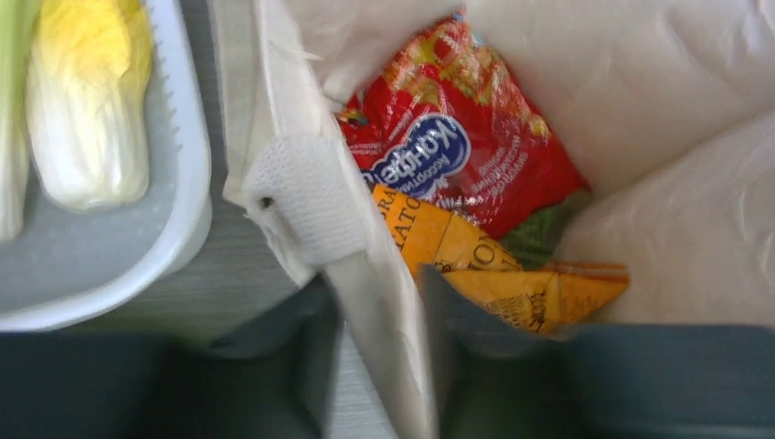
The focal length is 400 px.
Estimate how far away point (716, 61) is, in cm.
21.2
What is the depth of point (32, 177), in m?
0.339
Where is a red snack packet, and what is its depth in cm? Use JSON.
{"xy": [453, 142], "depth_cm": 35.5}
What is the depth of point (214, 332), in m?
0.366
